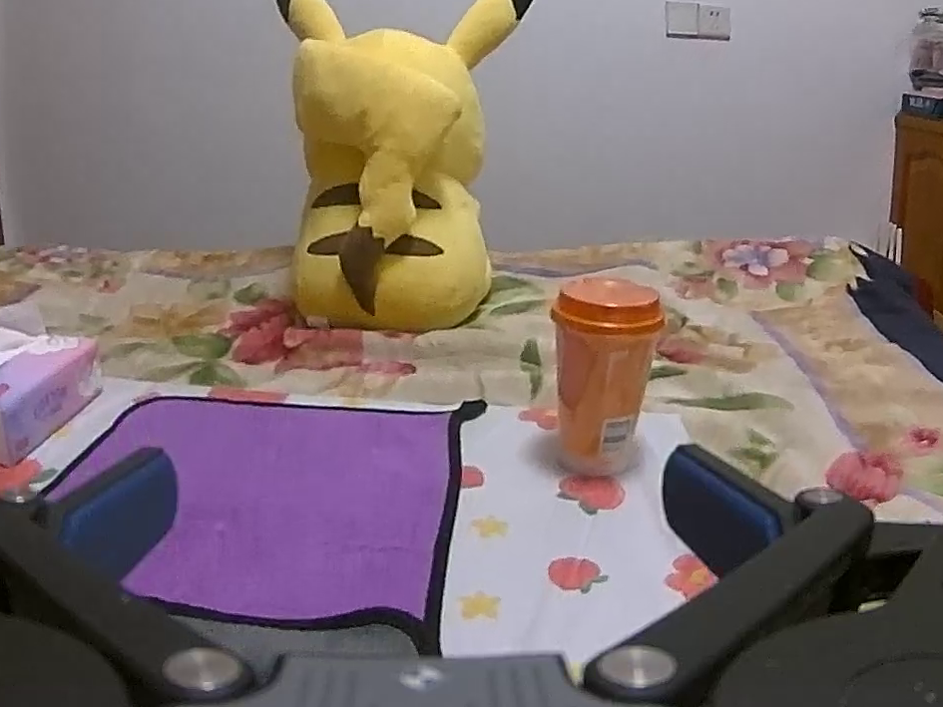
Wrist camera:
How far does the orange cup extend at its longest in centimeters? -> That's around 14.4 centimeters.
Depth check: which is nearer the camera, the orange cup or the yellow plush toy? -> Closer: the orange cup
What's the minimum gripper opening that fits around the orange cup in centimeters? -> Close to 6.5 centimeters.
